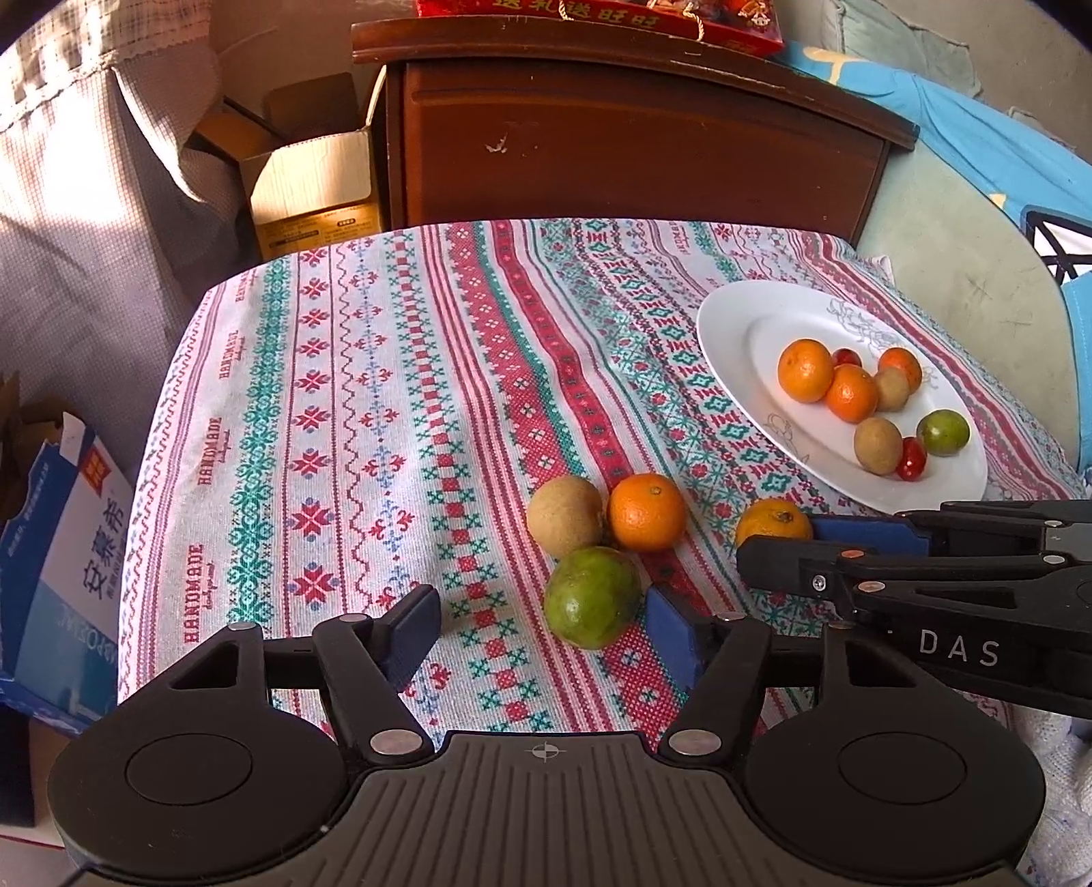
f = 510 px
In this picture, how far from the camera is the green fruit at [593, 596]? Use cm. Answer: 14.5
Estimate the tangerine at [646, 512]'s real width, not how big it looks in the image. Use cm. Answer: 2.9
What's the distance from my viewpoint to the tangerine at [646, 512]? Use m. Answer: 0.173
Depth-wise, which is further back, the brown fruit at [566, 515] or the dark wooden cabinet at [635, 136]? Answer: dark wooden cabinet
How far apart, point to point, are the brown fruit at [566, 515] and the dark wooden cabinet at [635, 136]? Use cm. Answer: 30.1
